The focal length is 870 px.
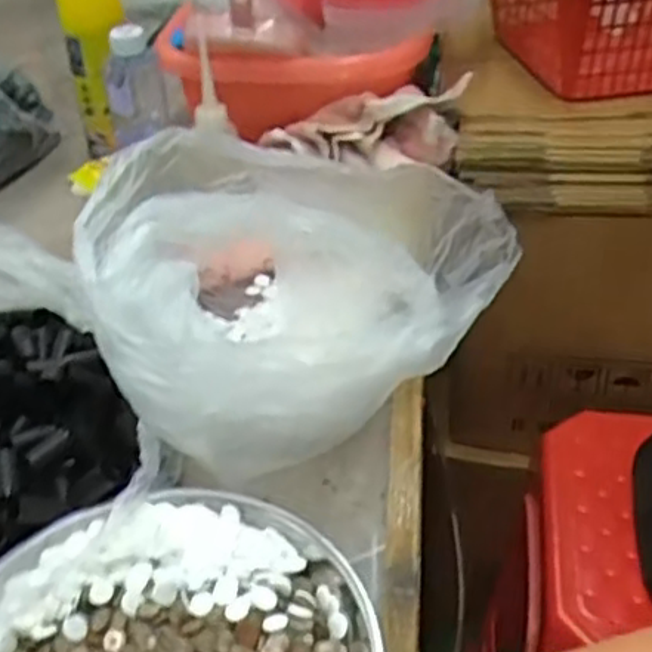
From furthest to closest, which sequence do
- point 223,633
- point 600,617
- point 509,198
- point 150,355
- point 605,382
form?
1. point 605,382
2. point 509,198
3. point 600,617
4. point 150,355
5. point 223,633

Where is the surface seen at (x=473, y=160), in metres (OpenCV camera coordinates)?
(0.134, -0.151, 0.791)

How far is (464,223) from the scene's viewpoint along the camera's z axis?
0.61 metres

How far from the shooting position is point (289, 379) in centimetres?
52.8

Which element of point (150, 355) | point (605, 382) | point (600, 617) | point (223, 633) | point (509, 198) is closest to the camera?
point (223, 633)

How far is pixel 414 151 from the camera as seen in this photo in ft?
2.59

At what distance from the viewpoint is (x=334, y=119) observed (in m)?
0.80

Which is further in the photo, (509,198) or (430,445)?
(430,445)

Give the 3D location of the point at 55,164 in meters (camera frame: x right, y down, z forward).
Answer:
(-0.305, -0.182, 0.964)

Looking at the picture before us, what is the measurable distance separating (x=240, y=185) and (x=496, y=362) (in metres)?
0.41

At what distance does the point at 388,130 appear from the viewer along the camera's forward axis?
0.80 metres

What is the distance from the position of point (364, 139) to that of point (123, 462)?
403 millimetres

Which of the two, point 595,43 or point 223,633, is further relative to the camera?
point 595,43

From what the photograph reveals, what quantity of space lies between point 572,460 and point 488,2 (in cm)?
47.1

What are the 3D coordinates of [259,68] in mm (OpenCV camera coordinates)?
(-62, -241, 804)

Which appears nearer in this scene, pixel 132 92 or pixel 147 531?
pixel 147 531

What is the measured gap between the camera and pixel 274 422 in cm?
53.2

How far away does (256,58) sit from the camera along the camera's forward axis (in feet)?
2.61

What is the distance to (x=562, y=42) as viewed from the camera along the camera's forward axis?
2.641 ft

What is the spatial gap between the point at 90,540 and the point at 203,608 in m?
0.09

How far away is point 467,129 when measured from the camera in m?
0.80

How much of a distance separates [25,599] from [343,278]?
0.985ft

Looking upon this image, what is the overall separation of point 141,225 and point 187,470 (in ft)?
0.55
